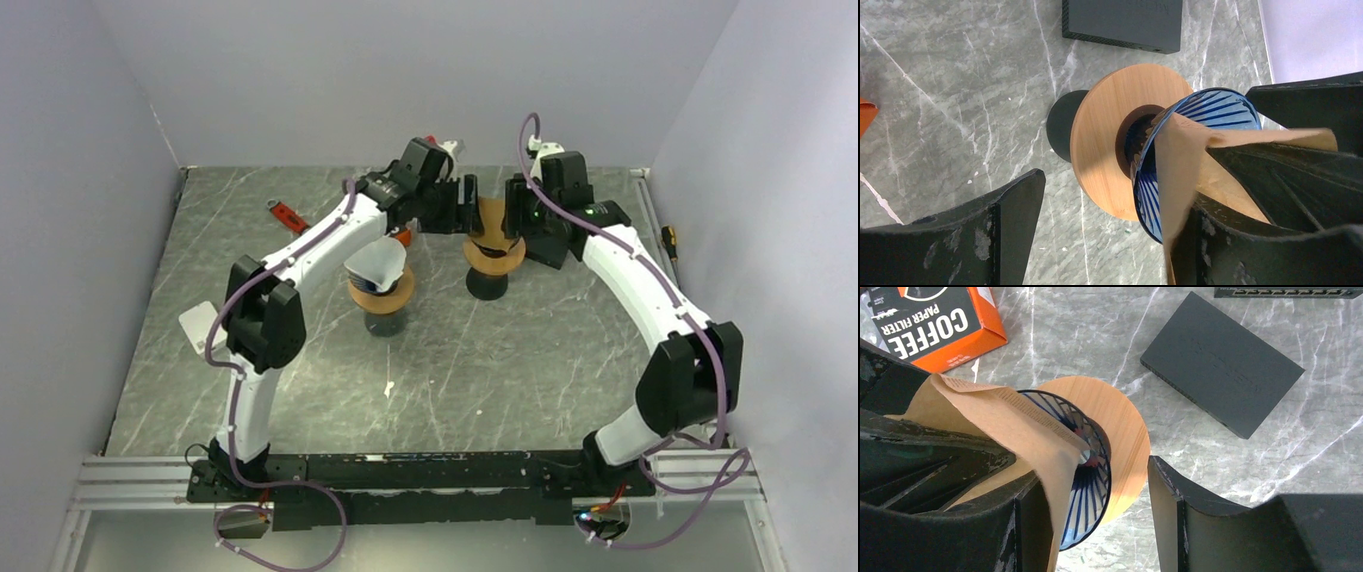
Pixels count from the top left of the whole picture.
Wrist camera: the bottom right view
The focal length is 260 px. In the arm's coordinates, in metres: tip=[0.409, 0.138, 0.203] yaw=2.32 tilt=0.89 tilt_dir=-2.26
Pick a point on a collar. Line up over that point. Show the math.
Collar: pixel (1127, 429)
Where the gripper would land: (1119, 452)
Gap right in the image ≈ 0.006 m
Gap up in the image ≈ 0.018 m
Image right, in the arm's axes = (cos(yaw), sin(yaw)) = (cos(2.32), sin(2.32)) = (-0.681, 0.732)
Image up, in the arm's axes = (-sin(yaw), cos(yaw)) = (-0.732, -0.681)
Move = gap right × image right + gap up × image up = 0.006 × (-0.681, 0.732) + 0.018 × (-0.732, -0.681) = (-0.017, -0.008) m
New position = tip + move = (0.409, 0.138) + (-0.017, -0.008) = (0.392, 0.130) m
Length of the move = √((-0.017)² + (-0.008)²) = 0.019 m
Lined up before moving (within 0.02 m)? 0.019 < 0.02, so yes
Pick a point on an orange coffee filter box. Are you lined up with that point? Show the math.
Orange coffee filter box: pixel (937, 323)
Where the gripper would land: (1119, 452)
Gap right in the image ≈ -0.242 m
Gap up in the image ≈ 0.151 m
Image right, in the arm's axes = (cos(yaw), sin(yaw)) = (cos(2.32), sin(2.32)) = (-0.681, 0.732)
Image up, in the arm's axes = (-sin(yaw), cos(yaw)) = (-0.732, -0.681)
Move = gap right × image right + gap up × image up = -0.242 × (-0.681, 0.732) + 0.151 × (-0.732, -0.681) = (0.054, -0.280) m
New position = tip + move = (0.409, 0.138) + (0.054, -0.280) = (0.463, -0.142) m
Length of the move = √(0.054² + (-0.280)²) = 0.285 m
Lined up (within 0.02 m)? 0.285 ≥ 0.02, so no
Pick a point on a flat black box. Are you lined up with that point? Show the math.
Flat black box: pixel (1221, 364)
Where the gripper would land: (1119, 452)
Gap right in the image ≈ 0.102 m
Gap up in the image ≈ 0.094 m
Image right, in the arm's axes = (cos(yaw), sin(yaw)) = (cos(2.32), sin(2.32)) = (-0.681, 0.732)
Image up, in the arm's axes = (-sin(yaw), cos(yaw)) = (-0.732, -0.681)
Move = gap right × image right + gap up × image up = 0.102 × (-0.681, 0.732) + 0.094 × (-0.732, -0.681) = (-0.138, 0.011) m
New position = tip + move = (0.409, 0.138) + (-0.138, 0.011) = (0.271, 0.149) m
Length of the move = √((-0.138)² + 0.011²) = 0.138 m
Lined up (within 0.02 m)? 0.138 ≥ 0.02, so no
